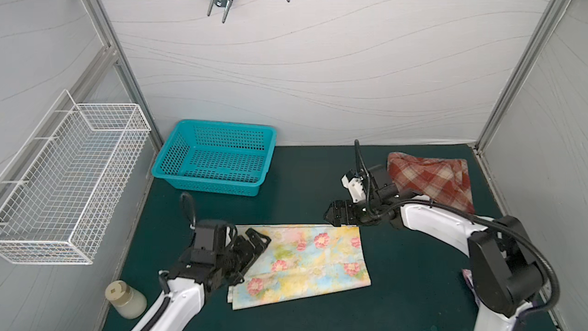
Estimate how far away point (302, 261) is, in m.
0.926
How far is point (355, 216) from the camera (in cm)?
85.4
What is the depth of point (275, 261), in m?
0.925
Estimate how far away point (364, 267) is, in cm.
92.3
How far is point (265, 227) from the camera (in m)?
1.003
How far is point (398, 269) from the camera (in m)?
0.919
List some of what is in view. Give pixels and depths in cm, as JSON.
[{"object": "teal plastic basket", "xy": [213, 157], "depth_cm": 120.5}]
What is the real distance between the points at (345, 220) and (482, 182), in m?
0.593
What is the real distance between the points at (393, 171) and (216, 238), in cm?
65.4
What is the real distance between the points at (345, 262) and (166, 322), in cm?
53.2
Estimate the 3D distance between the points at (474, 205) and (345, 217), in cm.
48.8
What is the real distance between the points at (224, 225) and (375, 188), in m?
0.338
